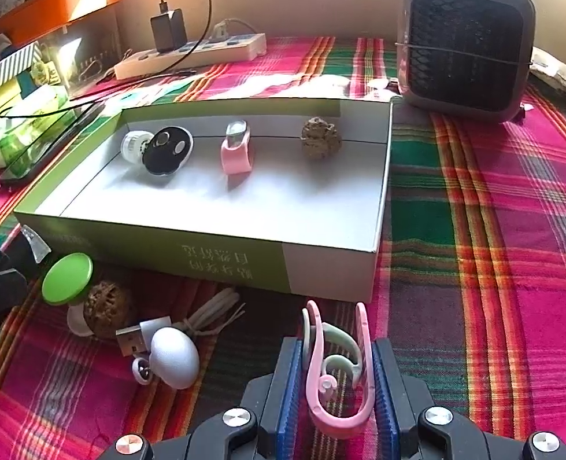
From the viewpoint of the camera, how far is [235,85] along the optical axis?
0.387m

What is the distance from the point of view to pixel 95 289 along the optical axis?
0.159 meters

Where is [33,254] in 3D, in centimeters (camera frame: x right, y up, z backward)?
(-14.0, -1.0, -16.2)

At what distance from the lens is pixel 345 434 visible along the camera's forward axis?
99 millimetres

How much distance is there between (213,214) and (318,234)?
0.069 meters

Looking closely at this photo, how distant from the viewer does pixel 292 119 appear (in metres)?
0.264

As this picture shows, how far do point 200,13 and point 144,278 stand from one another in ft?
1.971

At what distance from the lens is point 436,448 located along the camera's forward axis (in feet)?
0.213

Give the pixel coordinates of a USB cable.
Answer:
[214, 314]

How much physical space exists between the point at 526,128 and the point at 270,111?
239mm

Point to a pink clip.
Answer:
[338, 375]

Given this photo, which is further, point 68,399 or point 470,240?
point 470,240

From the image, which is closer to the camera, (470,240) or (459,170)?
(470,240)

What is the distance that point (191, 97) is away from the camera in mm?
379

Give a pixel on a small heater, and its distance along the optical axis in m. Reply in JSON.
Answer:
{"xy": [468, 45], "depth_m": 0.234}

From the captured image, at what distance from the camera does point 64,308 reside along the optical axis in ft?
0.600

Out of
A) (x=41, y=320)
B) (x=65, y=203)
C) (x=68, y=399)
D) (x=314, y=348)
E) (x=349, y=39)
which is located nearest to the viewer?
(x=314, y=348)

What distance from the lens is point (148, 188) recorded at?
0.830ft

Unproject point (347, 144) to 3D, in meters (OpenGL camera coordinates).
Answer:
(0.047, 0.064, -0.258)

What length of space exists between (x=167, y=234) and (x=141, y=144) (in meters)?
0.142
